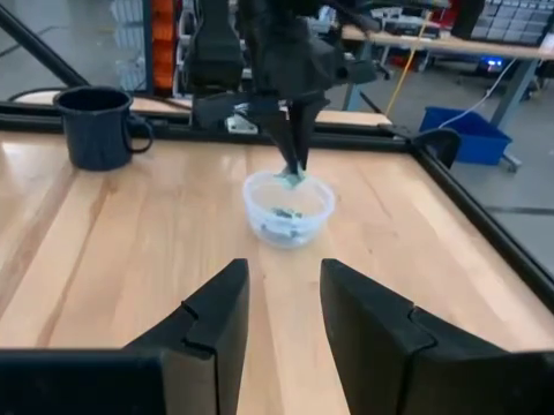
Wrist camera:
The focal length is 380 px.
How far away from the viewer does point (120, 224) sit? Use m. Use a full sentence.
Answer: Point (120, 224) has a depth from the camera of 0.41m.
I want to know how far point (461, 89) is from the camera. Use m. Use a full sentence.
Answer: The distance between the lens and point (461, 89) is 3.88m.
Which sits further from the lens, point (97, 23) or point (120, 36)? Use a full sentence.
Answer: Comparing point (97, 23) and point (120, 36), the more distant object is point (97, 23).
Tell me the distance between point (461, 89) and point (120, 224). Use m. Use a full sentence.
Answer: Point (461, 89) and point (120, 224) are 4.18m apart.
Find the distance between point (194, 35) and the camera. Use m. Use a full sentence.
Answer: The scene depth at point (194, 35) is 0.51m.
Report the depth value at point (69, 24). Use m. Use a full sentence.
Answer: The z-distance from the camera to point (69, 24) is 3.44m.
If I'm looking through this camera, how far away is point (315, 286)? Use m. Use a full sentence.
Answer: Measured from the camera, point (315, 286) is 0.39m away.
